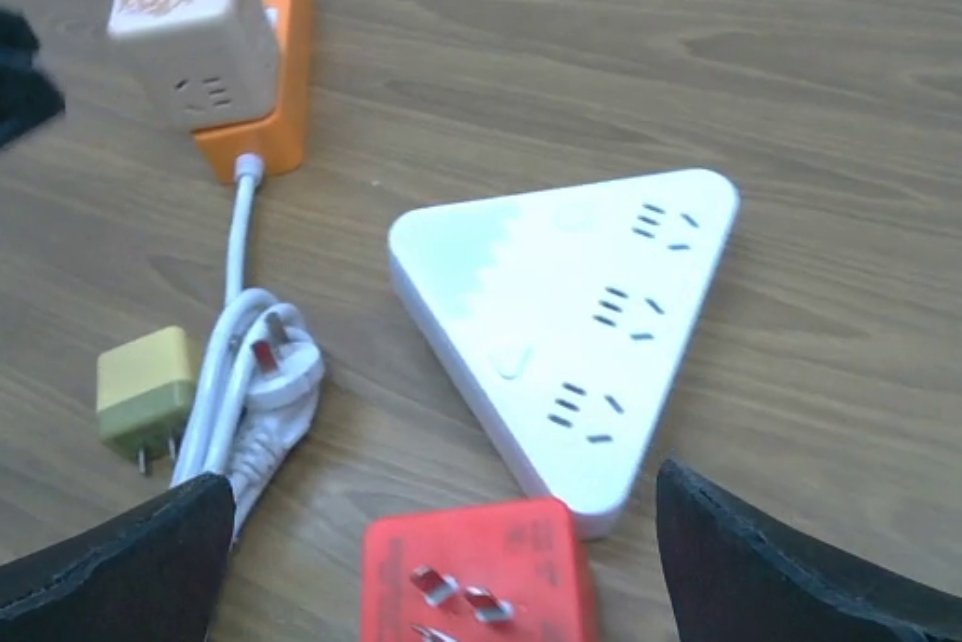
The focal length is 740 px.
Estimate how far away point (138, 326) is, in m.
0.345
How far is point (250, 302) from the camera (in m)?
0.282
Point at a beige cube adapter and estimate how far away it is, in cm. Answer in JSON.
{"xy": [188, 25], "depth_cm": 30.8}
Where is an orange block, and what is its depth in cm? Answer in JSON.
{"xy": [274, 136], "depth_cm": 36.2}
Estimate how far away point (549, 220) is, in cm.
27.6
